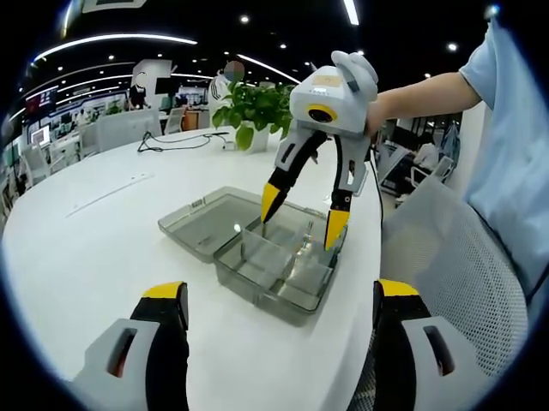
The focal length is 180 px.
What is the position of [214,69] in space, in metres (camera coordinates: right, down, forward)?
(-1.886, -3.906, 3.922)

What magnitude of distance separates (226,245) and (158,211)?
7.57 inches

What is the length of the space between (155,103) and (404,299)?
4.49 meters

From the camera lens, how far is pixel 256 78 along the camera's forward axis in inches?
172.36

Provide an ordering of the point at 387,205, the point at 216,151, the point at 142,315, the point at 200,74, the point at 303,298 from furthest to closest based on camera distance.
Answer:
the point at 200,74, the point at 387,205, the point at 216,151, the point at 303,298, the point at 142,315

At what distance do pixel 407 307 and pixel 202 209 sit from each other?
11.39 inches

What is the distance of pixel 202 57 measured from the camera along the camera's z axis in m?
3.50

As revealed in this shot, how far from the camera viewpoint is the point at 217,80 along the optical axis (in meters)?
1.19

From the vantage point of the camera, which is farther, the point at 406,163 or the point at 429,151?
the point at 406,163

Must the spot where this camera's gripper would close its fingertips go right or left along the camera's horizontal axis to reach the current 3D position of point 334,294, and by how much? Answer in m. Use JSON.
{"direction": "right", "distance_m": 0.067}

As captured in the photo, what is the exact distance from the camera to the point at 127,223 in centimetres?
23.6

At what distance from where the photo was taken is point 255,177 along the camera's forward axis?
0.48 metres

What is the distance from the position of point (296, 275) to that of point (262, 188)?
9.97 inches

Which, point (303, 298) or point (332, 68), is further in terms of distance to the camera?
point (303, 298)

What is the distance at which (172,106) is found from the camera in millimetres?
2838

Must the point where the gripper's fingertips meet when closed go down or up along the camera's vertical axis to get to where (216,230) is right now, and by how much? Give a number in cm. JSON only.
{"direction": "up", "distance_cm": 2.3}

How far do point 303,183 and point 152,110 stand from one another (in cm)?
109.7

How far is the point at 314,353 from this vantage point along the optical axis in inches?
5.18

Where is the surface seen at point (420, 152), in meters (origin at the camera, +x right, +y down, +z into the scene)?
(1.875, -0.684, 1.785)

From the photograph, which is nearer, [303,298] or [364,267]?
[303,298]

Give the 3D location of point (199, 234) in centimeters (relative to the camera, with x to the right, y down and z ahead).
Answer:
(-10.6, 4.0, 22.3)

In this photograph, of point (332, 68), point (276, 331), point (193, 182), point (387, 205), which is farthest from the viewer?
point (387, 205)

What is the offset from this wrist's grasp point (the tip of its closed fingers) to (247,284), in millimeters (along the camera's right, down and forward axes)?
(-34, 18, 43)

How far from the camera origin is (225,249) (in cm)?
19.2

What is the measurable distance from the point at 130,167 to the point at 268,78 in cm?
543.9

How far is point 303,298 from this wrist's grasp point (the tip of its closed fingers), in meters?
0.10

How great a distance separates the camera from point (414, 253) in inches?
9.19
